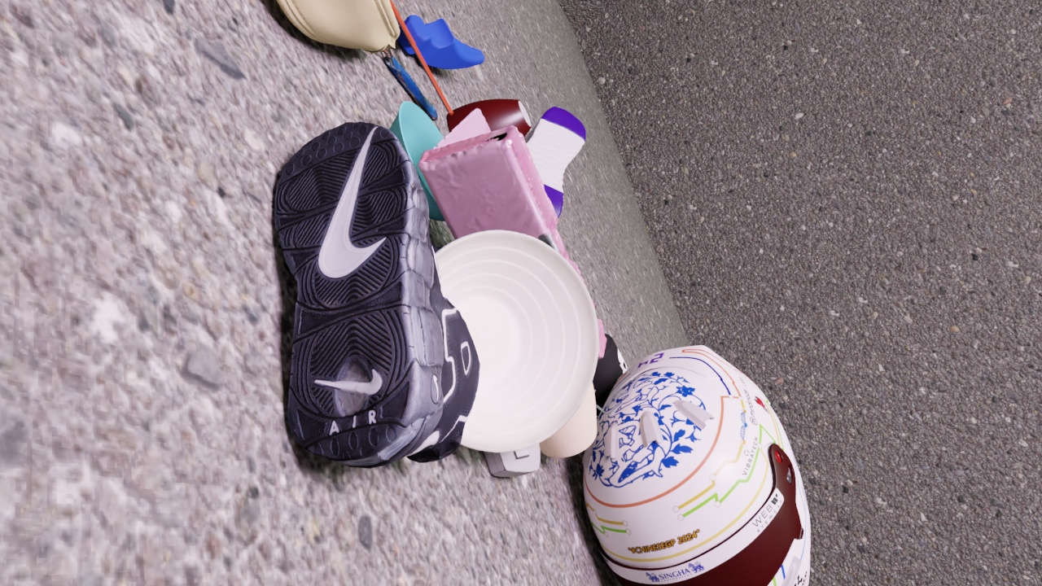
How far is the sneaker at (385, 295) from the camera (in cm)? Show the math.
Edge pixels: (361, 122), (385, 465)
Real size parallel to the image plane: about 23.3 cm
Size in pixels = sqrt((385 - 361)^2 + (465 - 122)^2) = 344 px
Focal length: about 750 px
Depth = focal length * real size / size in pixels = 750 * 23.3 / 344 = 50.8 cm
